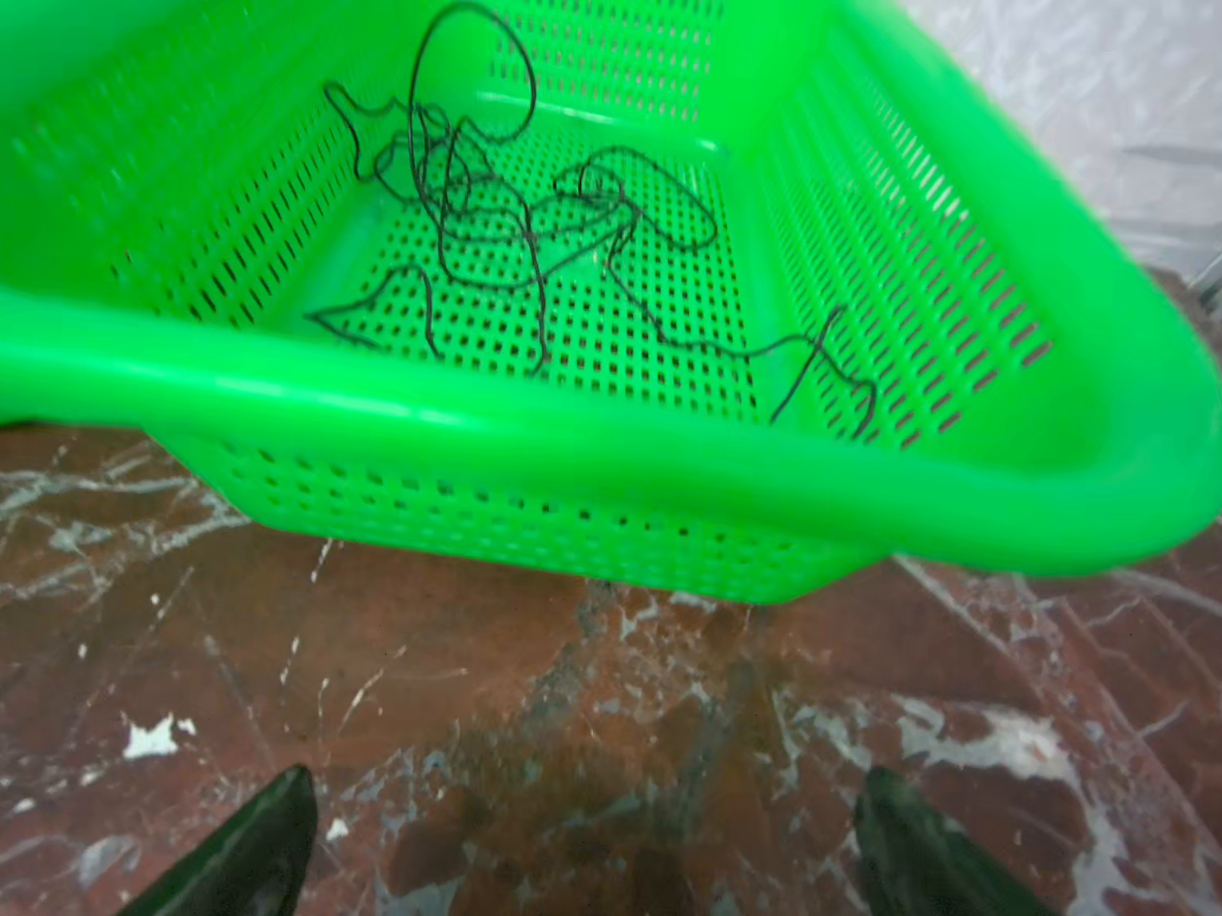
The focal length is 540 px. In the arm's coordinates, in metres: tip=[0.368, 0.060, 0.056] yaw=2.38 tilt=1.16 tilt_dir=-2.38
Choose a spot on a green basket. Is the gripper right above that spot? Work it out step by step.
Green basket: pixel (101, 205)
Where the gripper would land: (552, 840)
Error right in the image ≈ -0.117 m
Error up in the image ≈ 0.110 m
Image right, in the arm's axes = (cos(yaw), sin(yaw)) = (cos(2.38), sin(2.38)) = (-0.724, 0.690)
Image up, in the arm's axes = (-sin(yaw), cos(yaw)) = (-0.690, -0.724)
Move = error right × image right + error up × image up = -0.117 × (-0.724, 0.690) + 0.110 × (-0.690, -0.724) = (0.009, -0.160) m
New position = tip + move = (0.368, 0.060) + (0.009, -0.160) = (0.377, -0.100) m
Distance to move = √(0.009² + (-0.160)²) = 0.160 m
Lined up (within 0.02 m)? 0.160 ≥ 0.02, so no
